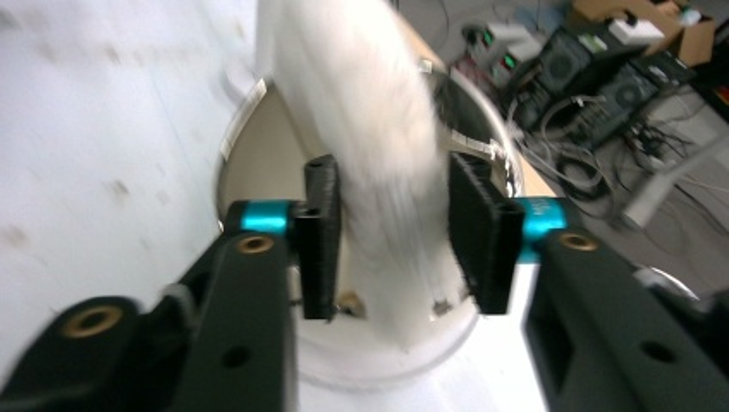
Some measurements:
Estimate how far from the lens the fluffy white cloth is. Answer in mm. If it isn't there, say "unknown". About 106 mm
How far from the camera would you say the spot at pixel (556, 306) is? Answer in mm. About 68 mm
